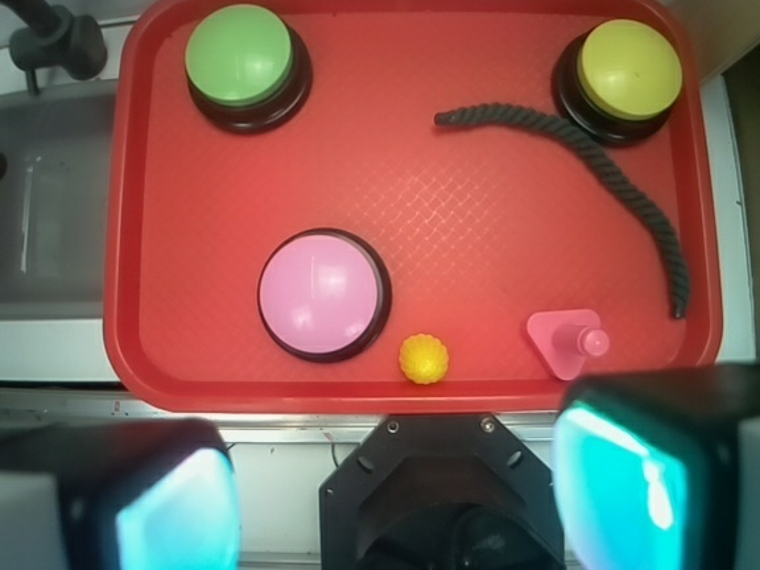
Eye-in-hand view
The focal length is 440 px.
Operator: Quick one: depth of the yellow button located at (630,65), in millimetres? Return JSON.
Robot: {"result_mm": 268}
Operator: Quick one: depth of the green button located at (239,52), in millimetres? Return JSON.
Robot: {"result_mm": 265}
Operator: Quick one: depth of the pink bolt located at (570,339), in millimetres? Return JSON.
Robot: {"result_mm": 271}
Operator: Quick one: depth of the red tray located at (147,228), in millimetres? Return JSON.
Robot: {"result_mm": 291}
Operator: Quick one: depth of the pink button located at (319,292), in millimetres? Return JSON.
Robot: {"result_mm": 255}
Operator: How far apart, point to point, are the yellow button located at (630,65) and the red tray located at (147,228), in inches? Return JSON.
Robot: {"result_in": 13.3}
